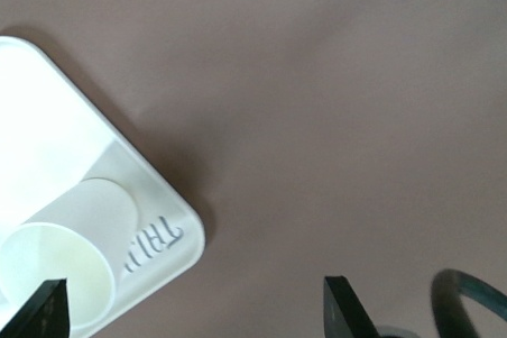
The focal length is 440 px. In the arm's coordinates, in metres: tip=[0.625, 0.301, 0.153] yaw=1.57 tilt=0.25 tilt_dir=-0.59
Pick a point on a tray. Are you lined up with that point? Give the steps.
Tray: at (9, 126)
Going straight down, the gripper lands at: (237, 141)
Gap right in the picture ≈ -0.170 m
Gap up in the picture ≈ 0.008 m
Picture right, in the arm's axes = (cos(yaw), sin(yaw)) = (cos(1.57), sin(1.57)) = (0.001, 1.000)
Picture up, in the arm's axes = (-sin(yaw), cos(yaw)) = (-1.000, 0.001)
Move = gap right · picture right + gap up · picture up = -0.170 · (0.001, 1.000) + 0.008 · (-1.000, 0.001) = (-0.008, -0.170) m
Target = tip + move = (0.625, 0.301) + (-0.008, -0.170) = (0.617, 0.131) m
Length of the move = √((-0.008)² + (-0.170)²) = 0.170 m
Lined up (within 0.02 m)? 0.170 ≥ 0.02, so no
